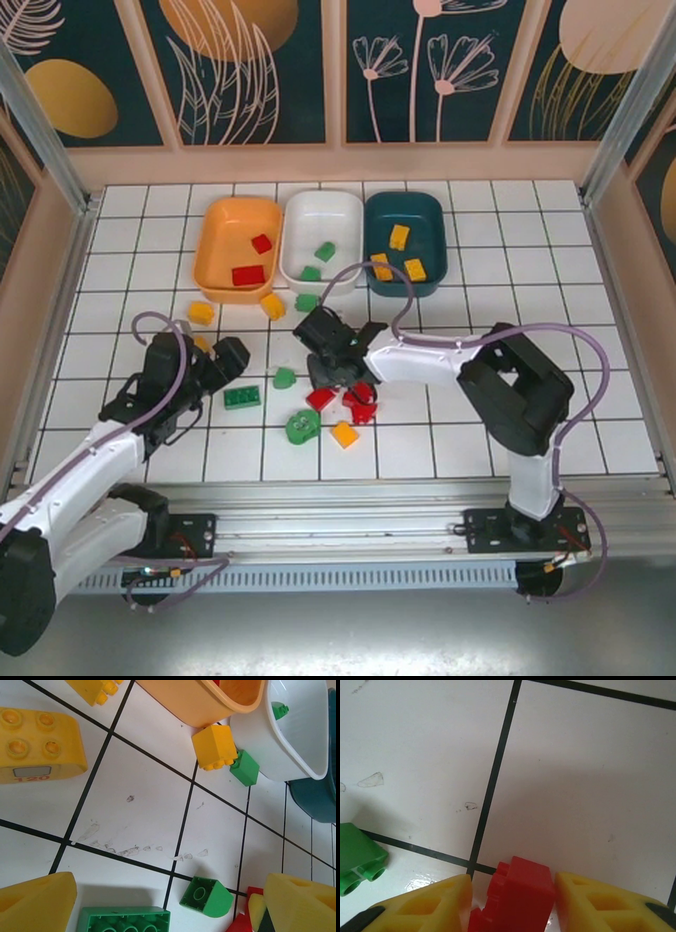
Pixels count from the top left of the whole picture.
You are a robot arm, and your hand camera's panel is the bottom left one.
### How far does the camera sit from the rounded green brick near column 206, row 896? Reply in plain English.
In this image, the depth of the rounded green brick near column 206, row 896 is roughly 185 millimeters.

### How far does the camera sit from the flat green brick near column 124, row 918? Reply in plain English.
In this image, the depth of the flat green brick near column 124, row 918 is roughly 150 millimeters.

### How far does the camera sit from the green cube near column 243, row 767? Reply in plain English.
In this image, the depth of the green cube near column 243, row 767 is roughly 265 millimeters.

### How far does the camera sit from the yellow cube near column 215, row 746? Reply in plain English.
In this image, the depth of the yellow cube near column 215, row 746 is roughly 217 millimeters.

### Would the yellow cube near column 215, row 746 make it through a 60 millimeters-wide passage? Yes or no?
Yes.

